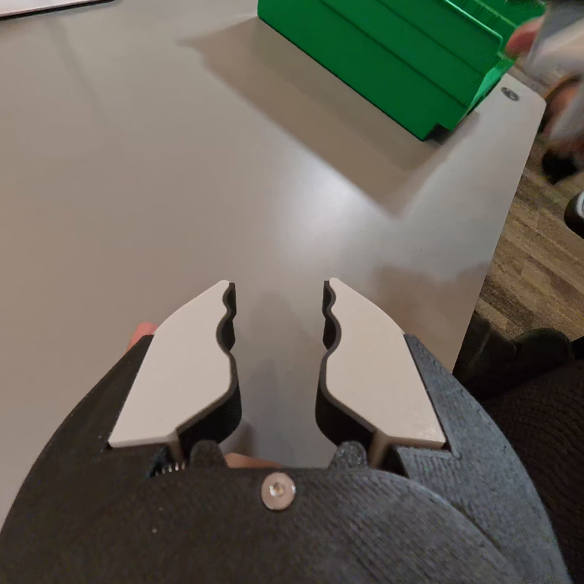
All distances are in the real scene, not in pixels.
d(pixel column 550, row 410, pixel column 439, row 445): 214 mm.
pixel column 162, row 281 depth estimate: 177 mm.
distance from pixel column 147, row 235 to pixel column 106, row 297: 50 mm.
range to pixel column 147, row 235: 188 mm.
pixel column 277, row 262 z distance from camera: 209 mm.
Distance (pixel column 162, row 281, pixel column 277, row 262): 80 mm.
